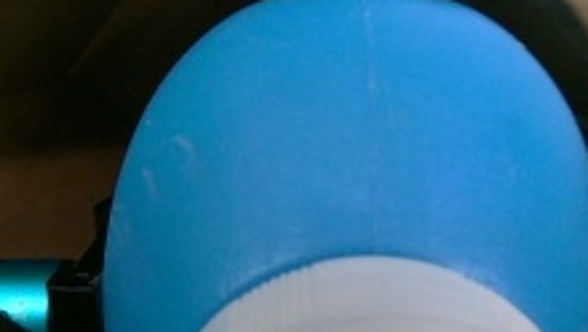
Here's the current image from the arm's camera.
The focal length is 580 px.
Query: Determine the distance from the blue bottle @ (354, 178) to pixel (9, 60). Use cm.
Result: ~10.3 centimetres.
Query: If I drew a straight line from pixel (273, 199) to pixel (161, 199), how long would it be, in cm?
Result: ~1.8 centimetres.
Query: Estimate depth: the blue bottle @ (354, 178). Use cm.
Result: ~8.0 centimetres.
